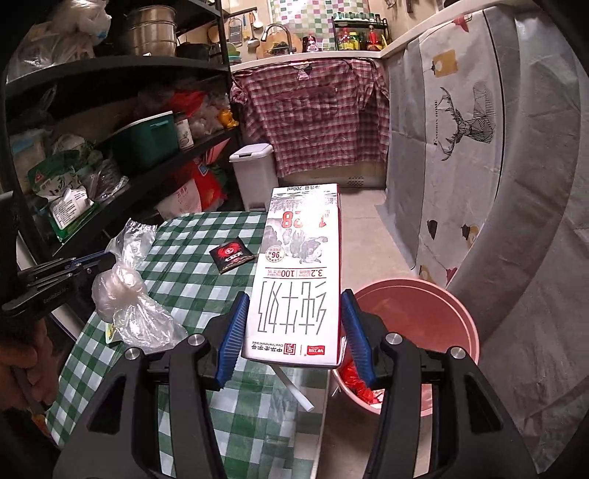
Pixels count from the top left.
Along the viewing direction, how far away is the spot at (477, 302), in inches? 11.3 inches.
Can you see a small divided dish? No.
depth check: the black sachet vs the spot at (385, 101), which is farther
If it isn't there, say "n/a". The spot at (385, 101).
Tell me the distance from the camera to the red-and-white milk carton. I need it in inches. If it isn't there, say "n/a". 4.6 inches.
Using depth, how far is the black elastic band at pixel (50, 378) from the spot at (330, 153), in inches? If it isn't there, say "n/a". n/a
